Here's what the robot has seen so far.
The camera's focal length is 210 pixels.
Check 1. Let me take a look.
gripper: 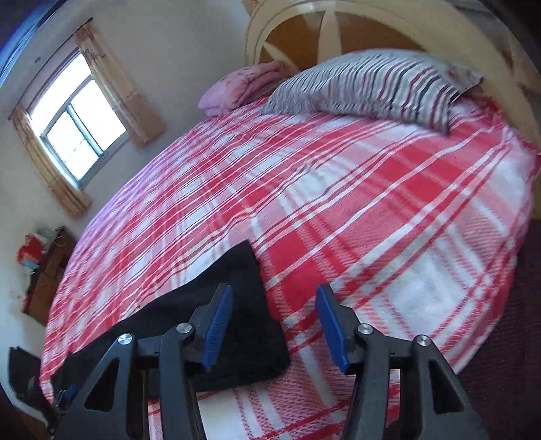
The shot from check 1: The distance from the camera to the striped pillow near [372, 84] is 272 millimeters.
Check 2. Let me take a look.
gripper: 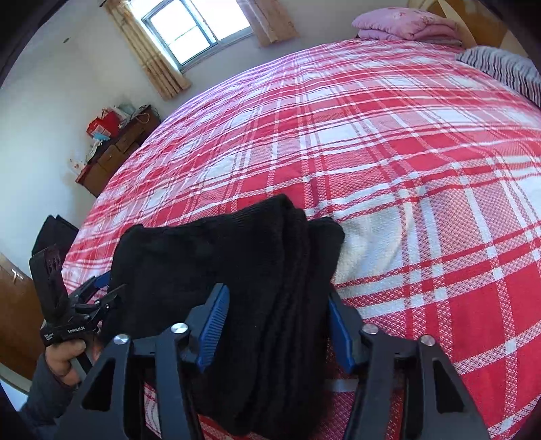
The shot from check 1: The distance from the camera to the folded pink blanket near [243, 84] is 824 millimeters.
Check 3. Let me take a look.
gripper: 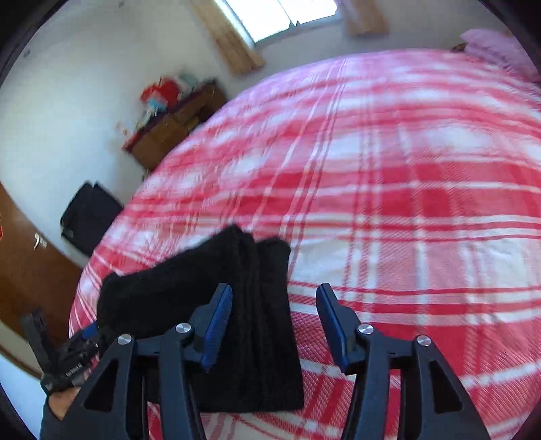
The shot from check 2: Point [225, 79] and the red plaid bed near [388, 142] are 2315 millimeters apart.
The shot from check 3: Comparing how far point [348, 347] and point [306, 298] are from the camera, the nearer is point [348, 347].
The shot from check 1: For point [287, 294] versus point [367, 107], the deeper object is point [367, 107].
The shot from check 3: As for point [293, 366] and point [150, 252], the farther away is point [150, 252].
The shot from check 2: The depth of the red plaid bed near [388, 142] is 168 millimeters.
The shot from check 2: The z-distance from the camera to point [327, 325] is 97 millimeters.
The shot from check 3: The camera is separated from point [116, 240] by 398 millimeters.
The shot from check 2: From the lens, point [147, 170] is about 499 millimeters away.
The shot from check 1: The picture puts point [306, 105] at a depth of 452 millimeters.
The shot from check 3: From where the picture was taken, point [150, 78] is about 1690 millimeters away.
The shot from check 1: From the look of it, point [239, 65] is 1623 millimeters from the camera.
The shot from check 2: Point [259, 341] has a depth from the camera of 96 millimeters.
